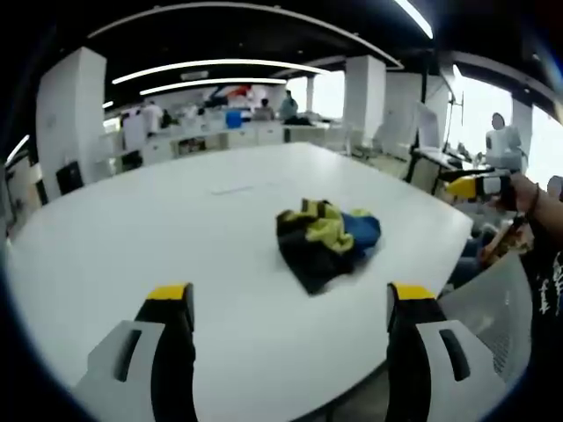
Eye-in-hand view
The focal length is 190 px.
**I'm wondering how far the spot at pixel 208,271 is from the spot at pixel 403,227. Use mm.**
454 mm

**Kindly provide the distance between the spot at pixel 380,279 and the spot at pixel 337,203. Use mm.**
272 mm

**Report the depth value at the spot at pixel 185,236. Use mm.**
363 mm

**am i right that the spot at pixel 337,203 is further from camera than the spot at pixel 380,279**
yes

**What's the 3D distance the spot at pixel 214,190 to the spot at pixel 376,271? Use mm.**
510 mm

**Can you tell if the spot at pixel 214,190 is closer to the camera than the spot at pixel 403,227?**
no

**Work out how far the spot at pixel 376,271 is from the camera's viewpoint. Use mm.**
296 mm

